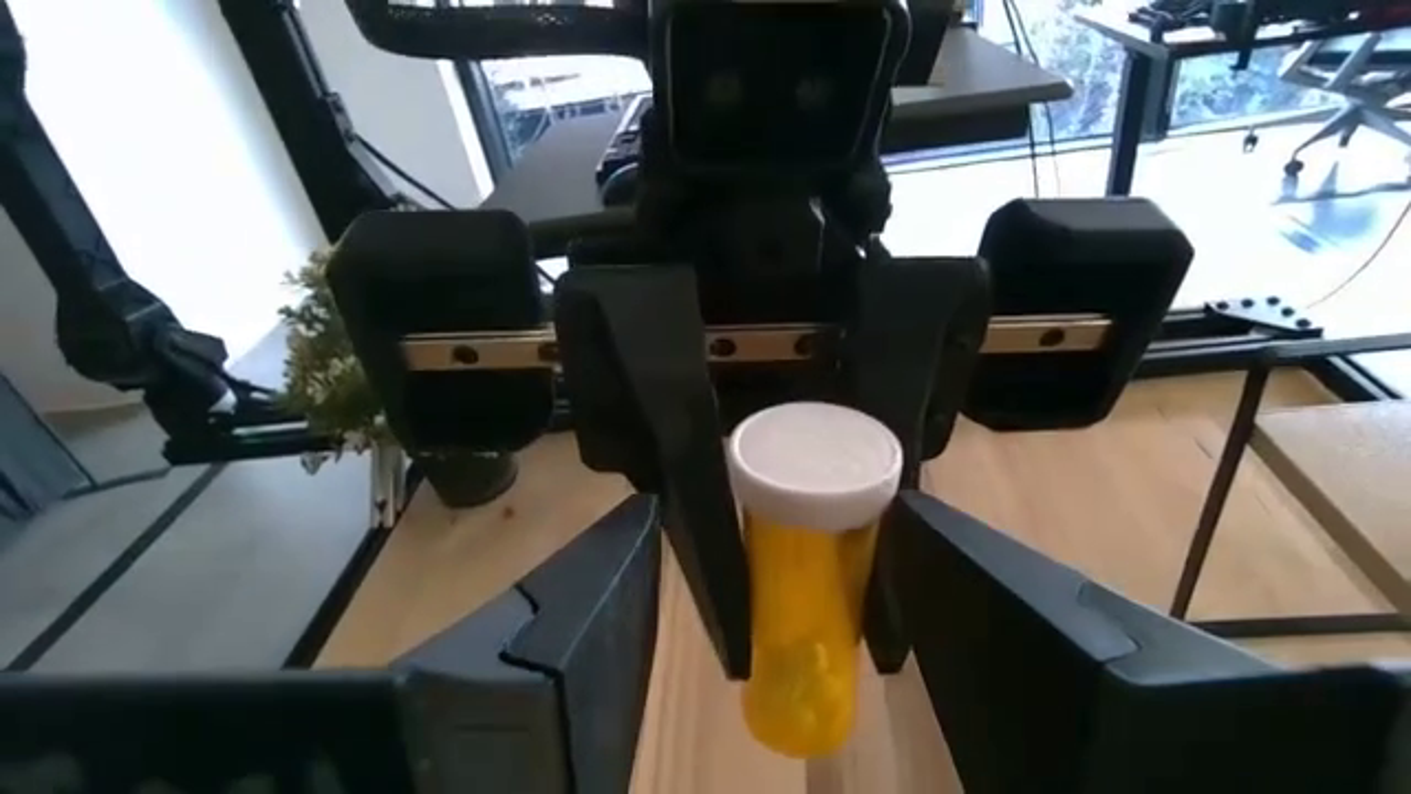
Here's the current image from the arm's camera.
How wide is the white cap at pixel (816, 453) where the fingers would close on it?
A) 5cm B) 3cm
B
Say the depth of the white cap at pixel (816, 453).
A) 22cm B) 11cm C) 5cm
B
